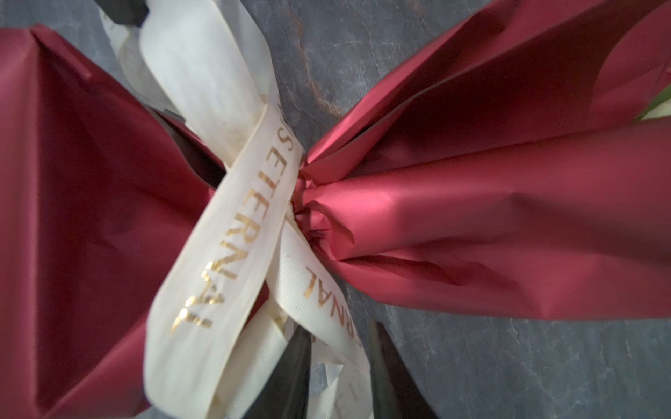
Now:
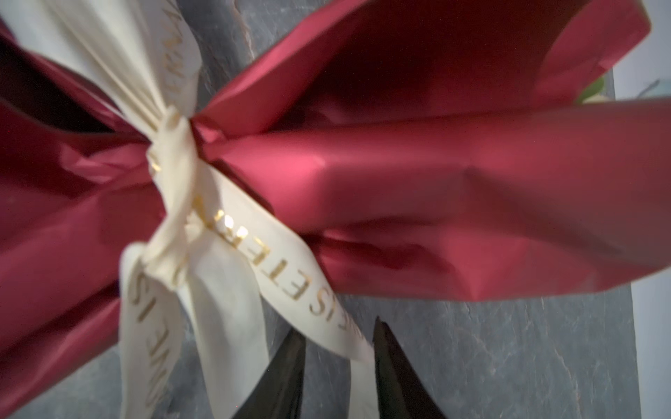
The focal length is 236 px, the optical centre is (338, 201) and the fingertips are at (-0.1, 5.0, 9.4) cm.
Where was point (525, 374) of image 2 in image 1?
out of view
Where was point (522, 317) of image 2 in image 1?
[597, 360]
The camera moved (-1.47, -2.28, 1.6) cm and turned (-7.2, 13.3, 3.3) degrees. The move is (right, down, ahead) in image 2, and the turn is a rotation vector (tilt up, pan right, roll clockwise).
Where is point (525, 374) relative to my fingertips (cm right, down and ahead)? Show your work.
Same point in image 1: out of view, so can't triangulate
Estimated depth ≈ 21.8 cm
Right of the camera ≈ 17.3 cm
Down from the camera ≈ 15.0 cm
Offset = (right, down, depth) − fingertips = (17.3, 15.0, 21.8) − (-0.1, 5.0, 9.4) = (17.4, 10.0, 12.4) cm
If I closed now, would that point be between the fingertips? no
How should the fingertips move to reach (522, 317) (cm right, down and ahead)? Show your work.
Same point in image 1: (597, 360)
Lens distortion: small
Corrected for the turn = (597, 360) rotated by (7.2, -13.3, -3.3) degrees = (494, 287)
Parallax in y = 287 − 317 = -30 px
Pixels from centre = 287 − 201 = 86 px
Depth = (focal length × move down − pixels from centre × move ahead) ÷ parallax = (236 × (-2.28) − 86 × 1.6) ÷ (-30) = (-538.08 − 137.6) ÷ (-30) = -675.68 ÷ (-30) = 22.5 cm
Right of the camera ≈ 17.6 cm
Down from the camera ≈ 10.4 cm
Offset = (right, down, depth) − fingertips = (17.6, 10.4, 22.5) − (-0.1, 5.0, 9.4) = (17.7, 5.4, 13.1) cm
If I closed now, would that point be between the fingertips? no
